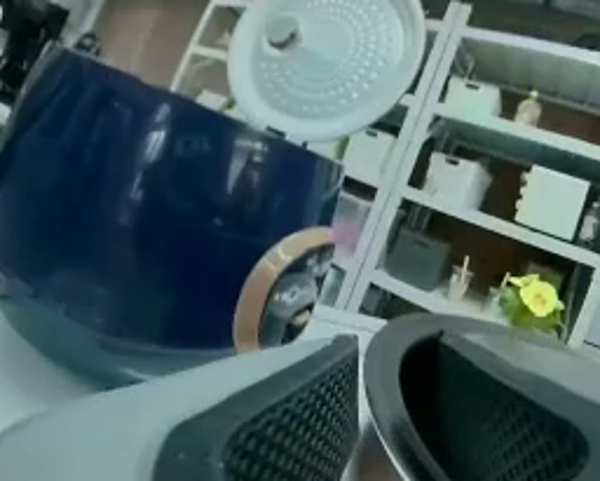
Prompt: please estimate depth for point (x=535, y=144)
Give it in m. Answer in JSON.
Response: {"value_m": 1.27}

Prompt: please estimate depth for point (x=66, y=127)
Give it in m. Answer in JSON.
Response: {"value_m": 0.18}

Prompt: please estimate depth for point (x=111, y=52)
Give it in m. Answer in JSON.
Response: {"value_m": 4.50}

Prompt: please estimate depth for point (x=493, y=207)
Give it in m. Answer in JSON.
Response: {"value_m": 1.86}

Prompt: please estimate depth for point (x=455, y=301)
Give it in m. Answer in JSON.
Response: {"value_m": 1.49}

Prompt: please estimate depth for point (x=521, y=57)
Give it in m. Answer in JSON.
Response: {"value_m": 1.32}

